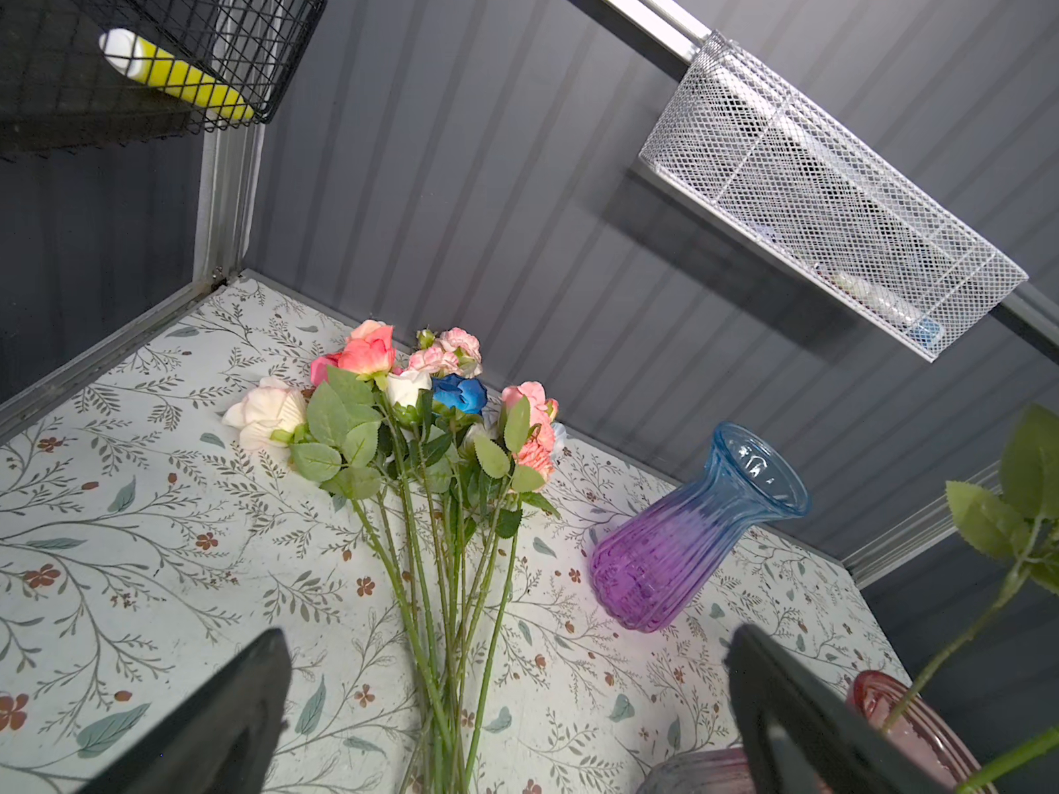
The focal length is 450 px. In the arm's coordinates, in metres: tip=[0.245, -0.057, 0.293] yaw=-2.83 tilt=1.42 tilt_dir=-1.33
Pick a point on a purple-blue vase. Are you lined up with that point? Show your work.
Purple-blue vase: pixel (656, 560)
Where the gripper would land, going straight down: below the picture
Gap right in the picture ≈ 0.261 m
Gap up in the picture ≈ 0.221 m
Picture right, in the arm's axes = (cos(yaw), sin(yaw)) = (cos(-2.83), sin(-2.83)) = (-0.952, -0.307)
Picture up, in the arm's axes = (-sin(yaw), cos(yaw)) = (0.307, -0.952)
Move = gap right · picture right + gap up · picture up = 0.261 · (-0.952, -0.307) + 0.221 · (0.307, -0.952) = (-0.181, -0.291) m
Goal = tip + move = (0.245, -0.057) + (-0.181, -0.291) = (0.064, -0.348) m
Length of the move = √((-0.181)² + (-0.291)²) = 0.343 m
Lined up (within 0.02 m)? 0.343 ≥ 0.02, so no
